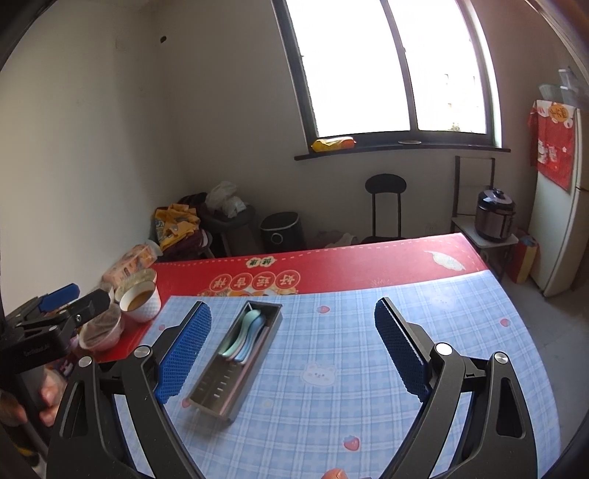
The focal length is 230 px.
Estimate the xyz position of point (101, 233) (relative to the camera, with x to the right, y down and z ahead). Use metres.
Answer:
(-0.848, -0.050, 0.760)

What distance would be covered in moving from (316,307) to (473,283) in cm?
42.0

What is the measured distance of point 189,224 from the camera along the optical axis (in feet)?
3.588

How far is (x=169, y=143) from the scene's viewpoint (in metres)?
1.243

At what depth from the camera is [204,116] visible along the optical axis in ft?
3.981

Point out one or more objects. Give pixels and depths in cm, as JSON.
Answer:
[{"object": "green spoon", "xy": [246, 325], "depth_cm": 48.5}, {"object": "long steel utensil tray", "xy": [206, 396], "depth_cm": 35.8}]

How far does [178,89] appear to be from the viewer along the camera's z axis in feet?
3.658

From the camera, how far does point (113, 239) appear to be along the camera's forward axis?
32.67 inches

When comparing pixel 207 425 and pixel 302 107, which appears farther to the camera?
pixel 302 107

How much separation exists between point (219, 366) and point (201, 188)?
131.6 cm

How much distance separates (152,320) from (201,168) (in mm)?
1112

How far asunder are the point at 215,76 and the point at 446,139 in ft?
5.092

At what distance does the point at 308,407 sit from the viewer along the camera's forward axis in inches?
12.49

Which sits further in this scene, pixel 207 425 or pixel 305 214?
pixel 305 214

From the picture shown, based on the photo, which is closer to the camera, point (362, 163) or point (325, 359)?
point (325, 359)

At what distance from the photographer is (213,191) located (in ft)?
4.116

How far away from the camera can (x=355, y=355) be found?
15.39 inches

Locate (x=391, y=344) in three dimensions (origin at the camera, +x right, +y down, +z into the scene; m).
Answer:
(0.046, 0.046, 0.090)
